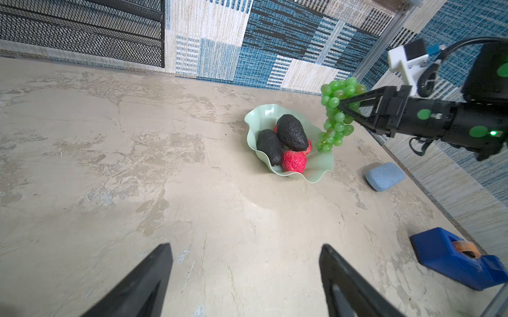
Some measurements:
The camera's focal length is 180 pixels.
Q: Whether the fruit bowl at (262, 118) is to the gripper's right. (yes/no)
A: Yes
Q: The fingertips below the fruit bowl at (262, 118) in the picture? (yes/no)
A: Yes
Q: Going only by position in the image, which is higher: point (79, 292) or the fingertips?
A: The fingertips
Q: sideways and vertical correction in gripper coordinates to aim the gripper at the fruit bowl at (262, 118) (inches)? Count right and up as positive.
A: [2.0, -1.7]
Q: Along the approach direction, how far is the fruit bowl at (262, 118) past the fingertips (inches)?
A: 15.3
